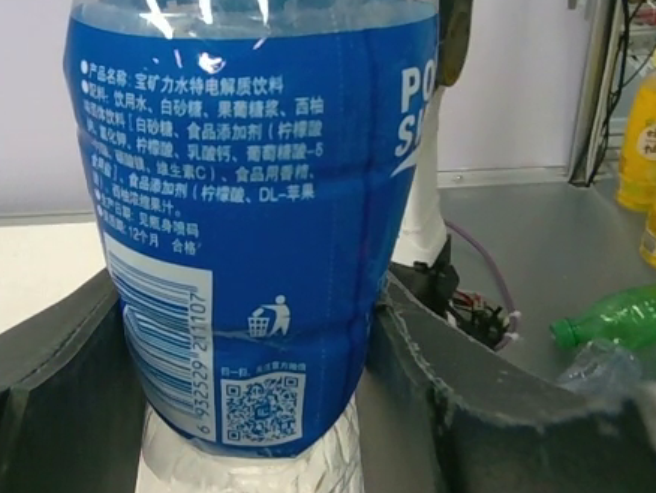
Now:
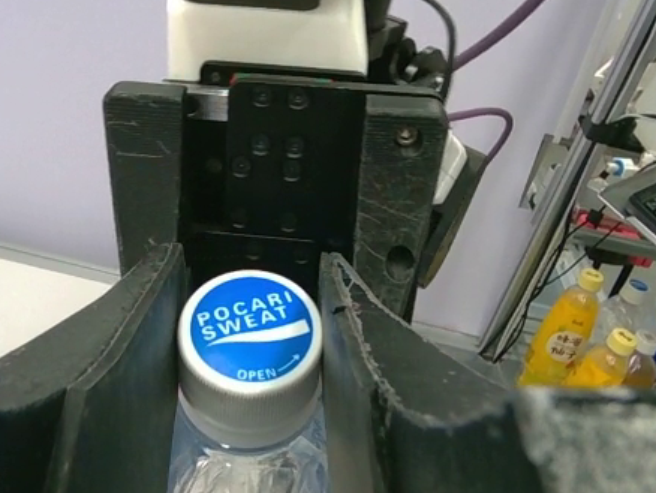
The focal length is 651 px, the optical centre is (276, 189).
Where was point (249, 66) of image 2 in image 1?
out of view
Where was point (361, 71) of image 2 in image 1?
out of view
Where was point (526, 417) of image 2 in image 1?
on the gripper
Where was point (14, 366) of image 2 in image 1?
on the gripper
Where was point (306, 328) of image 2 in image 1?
moved
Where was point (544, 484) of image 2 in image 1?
on the gripper
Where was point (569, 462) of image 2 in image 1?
on the gripper
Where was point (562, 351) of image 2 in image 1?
out of view
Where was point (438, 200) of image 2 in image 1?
out of view
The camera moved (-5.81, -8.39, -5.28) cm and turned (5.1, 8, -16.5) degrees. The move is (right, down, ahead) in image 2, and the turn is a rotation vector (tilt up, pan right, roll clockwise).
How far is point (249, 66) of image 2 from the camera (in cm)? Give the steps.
Match in image 1: out of view, so can't triangulate
Depth by eye: about 18.9 cm
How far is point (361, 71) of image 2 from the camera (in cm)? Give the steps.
Match in image 1: out of view, so can't triangulate
Depth by eye: about 19.1 cm
